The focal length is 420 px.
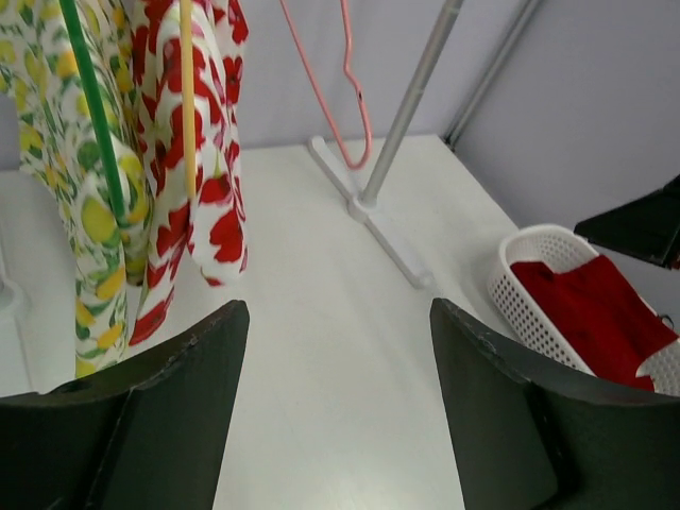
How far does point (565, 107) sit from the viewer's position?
0.81m

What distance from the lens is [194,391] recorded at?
0.10m

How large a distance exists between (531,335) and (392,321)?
222 mm

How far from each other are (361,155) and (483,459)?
0.82 meters

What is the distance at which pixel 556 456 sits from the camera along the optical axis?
0.06 metres

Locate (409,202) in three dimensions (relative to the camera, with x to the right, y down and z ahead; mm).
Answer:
(129, -109, 826)

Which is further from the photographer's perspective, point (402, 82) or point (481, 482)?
point (402, 82)

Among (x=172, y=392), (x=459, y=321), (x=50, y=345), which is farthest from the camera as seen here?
(x=50, y=345)

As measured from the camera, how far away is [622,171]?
0.75 metres

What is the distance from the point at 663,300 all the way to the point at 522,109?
1.532 feet

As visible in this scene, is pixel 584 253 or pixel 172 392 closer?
pixel 172 392

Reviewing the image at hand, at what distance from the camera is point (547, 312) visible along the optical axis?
2.139ft

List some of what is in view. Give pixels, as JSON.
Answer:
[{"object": "green hanger", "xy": [96, 106]}, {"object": "skirt", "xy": [202, 138]}]

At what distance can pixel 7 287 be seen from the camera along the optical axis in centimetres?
47.3

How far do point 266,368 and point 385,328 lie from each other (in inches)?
7.38

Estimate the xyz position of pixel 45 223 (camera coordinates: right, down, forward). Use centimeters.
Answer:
(-41.5, -4.6, 56.3)

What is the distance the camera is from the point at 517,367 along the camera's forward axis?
84 millimetres

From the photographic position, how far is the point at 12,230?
21.34 inches
